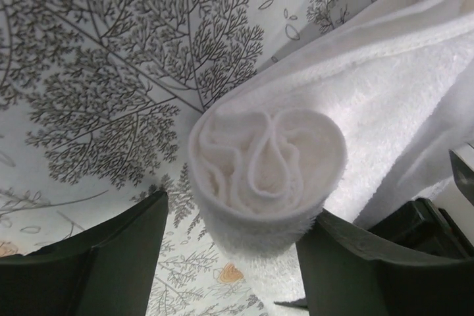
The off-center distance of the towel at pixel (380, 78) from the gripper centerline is 7 centimetres right.
